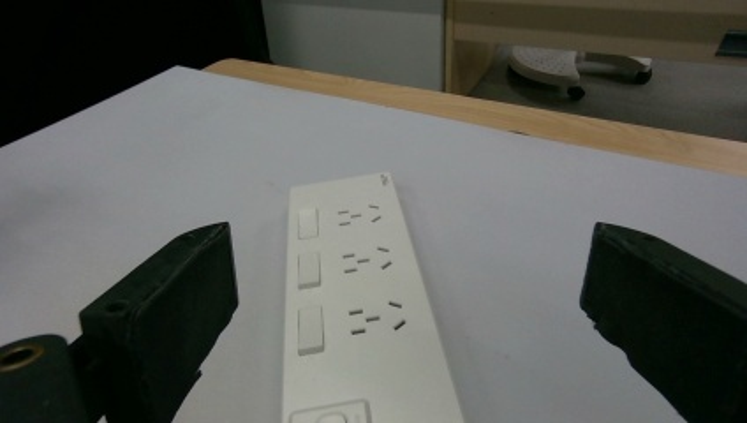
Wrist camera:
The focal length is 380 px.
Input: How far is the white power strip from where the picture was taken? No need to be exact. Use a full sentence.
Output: The white power strip lies at roughly 8 in from the camera.
